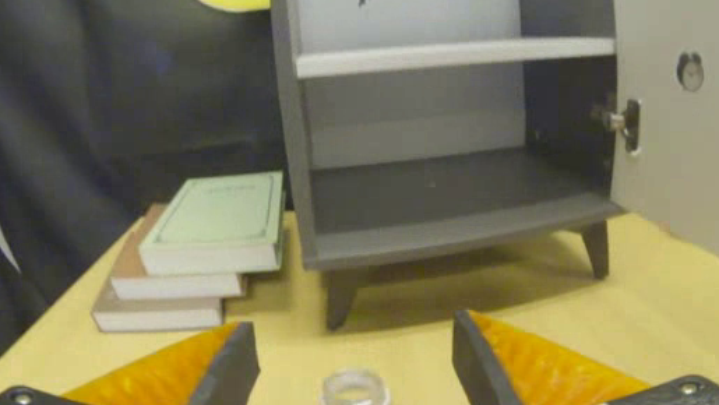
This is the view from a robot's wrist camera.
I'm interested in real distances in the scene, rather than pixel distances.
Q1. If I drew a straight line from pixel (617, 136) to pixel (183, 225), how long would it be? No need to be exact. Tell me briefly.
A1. Approximately 0.56 m.

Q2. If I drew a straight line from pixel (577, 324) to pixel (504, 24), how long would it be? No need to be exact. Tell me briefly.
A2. Approximately 0.54 m.

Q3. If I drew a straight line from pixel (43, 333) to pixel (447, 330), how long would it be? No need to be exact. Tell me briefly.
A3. Approximately 0.54 m.

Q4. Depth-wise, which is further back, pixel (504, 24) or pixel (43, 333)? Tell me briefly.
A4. Pixel (504, 24) sits farther back.

